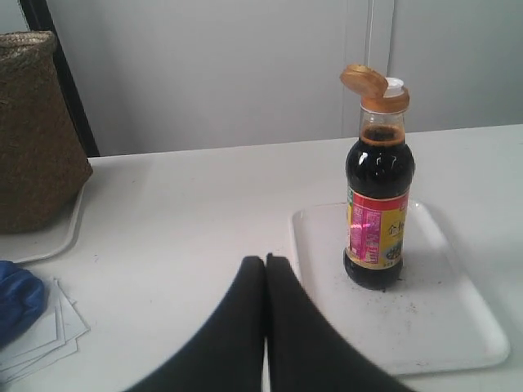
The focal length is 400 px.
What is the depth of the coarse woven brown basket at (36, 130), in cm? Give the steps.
True size ≈ 27.6 cm
Opposite edges: (46, 31), (46, 224)
Apparent size = 224 − 31 = 193 px
Depth = focal length × true size ÷ apparent size = 400 × 27.6 ÷ 193 = 57.2 cm
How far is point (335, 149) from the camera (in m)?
0.730
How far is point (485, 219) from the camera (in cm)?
54.6
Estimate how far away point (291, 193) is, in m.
0.632
